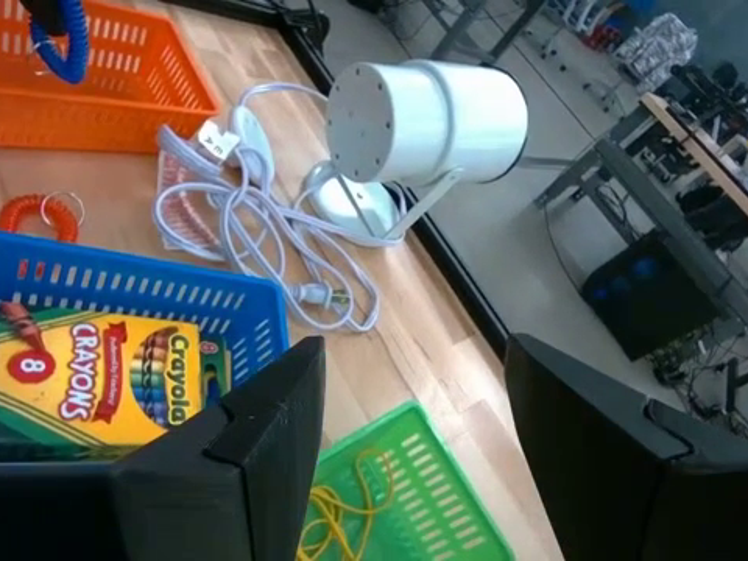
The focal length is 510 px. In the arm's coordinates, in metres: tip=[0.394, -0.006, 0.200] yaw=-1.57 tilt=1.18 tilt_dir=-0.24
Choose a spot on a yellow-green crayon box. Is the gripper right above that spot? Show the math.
Yellow-green crayon box: at (80, 374)
Spot straight below the gripper: below the picture
Error right in the picture: about -0.076 m
Error up in the picture: about 0.069 m
Picture right, in the arm's axes = (cos(yaw), sin(yaw)) = (cos(-1.57), sin(-1.57)) = (0.001, -1.000)
Picture up, in the arm's axes = (-sin(yaw), cos(yaw)) = (1.000, 0.001)
Move = error right * picture right + error up * picture up = -0.076 * (0.001, -1.000) + 0.069 * (1.000, 0.001) = (0.069, 0.076) m
Target = tip + move = (0.394, -0.006) + (0.069, 0.076) = (0.463, 0.070) m
Distance to move = sqrt(0.069^2 + 0.076^2) = 0.103 m
Lined up (within 0.02 m)? 0.103 >= 0.02, so no
